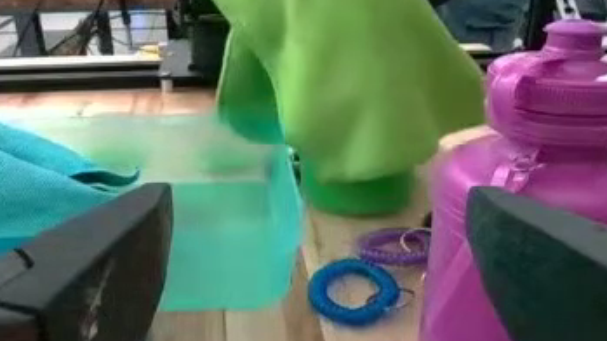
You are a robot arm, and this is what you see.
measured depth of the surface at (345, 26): 35.7 centimetres
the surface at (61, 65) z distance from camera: 71.9 centimetres
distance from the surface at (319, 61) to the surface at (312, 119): 3.9 centimetres
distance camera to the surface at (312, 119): 37.6 centimetres
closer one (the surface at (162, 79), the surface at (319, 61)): The surface at (319, 61)
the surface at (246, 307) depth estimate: 33.8 centimetres
